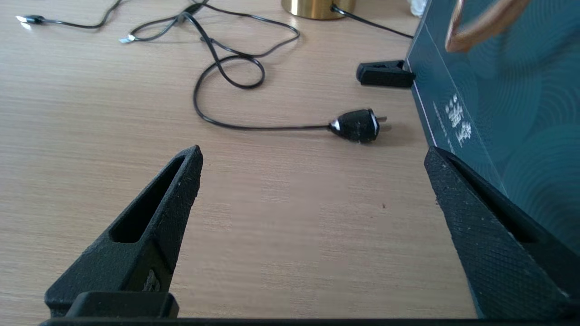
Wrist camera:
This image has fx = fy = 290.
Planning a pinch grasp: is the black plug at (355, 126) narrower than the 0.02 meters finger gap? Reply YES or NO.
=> NO
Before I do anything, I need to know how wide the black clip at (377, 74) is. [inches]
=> It's about 1.1 inches across.
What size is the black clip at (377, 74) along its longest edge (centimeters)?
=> It comes to about 6.7 centimeters.
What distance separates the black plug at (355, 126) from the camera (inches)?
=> Maybe 10.7 inches.
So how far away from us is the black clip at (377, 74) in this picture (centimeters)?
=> About 33.6 centimeters from the camera.
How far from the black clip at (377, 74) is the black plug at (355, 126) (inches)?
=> Close to 4.1 inches.
